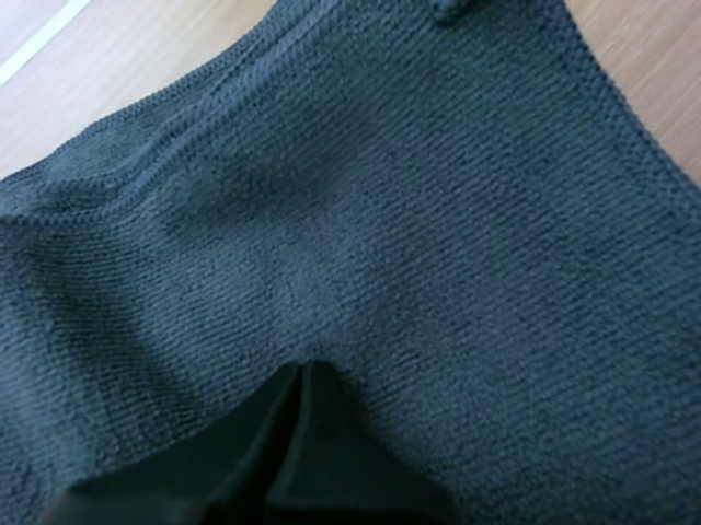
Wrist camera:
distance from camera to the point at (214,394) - 4.9 in
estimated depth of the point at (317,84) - 5.1 in
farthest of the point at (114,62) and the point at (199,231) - The point at (114,62)
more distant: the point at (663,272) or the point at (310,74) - The point at (310,74)
